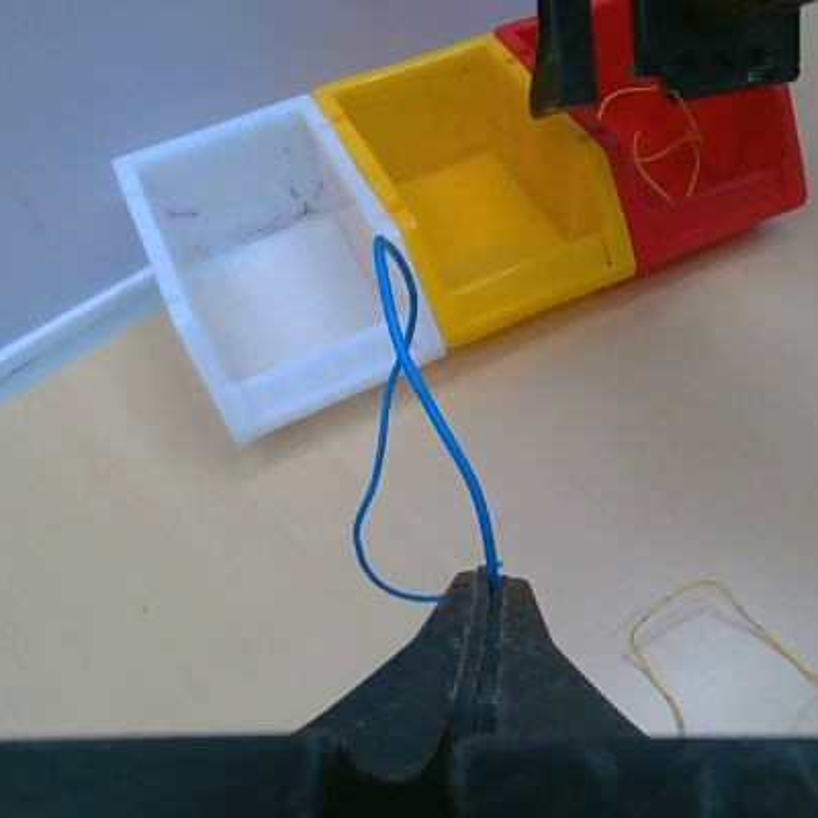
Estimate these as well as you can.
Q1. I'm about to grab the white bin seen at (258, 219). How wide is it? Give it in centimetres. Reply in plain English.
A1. To fit around the white bin seen at (258, 219), the fingers should spread 11.9 centimetres.

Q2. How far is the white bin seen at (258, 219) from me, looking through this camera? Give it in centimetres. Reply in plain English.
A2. The scene depth at the white bin seen at (258, 219) is 50.8 centimetres.

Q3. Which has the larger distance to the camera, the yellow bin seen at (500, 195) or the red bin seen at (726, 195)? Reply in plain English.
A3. Ranking the yellow bin seen at (500, 195) and the red bin seen at (726, 195) by depth, the farther comes out as the yellow bin.

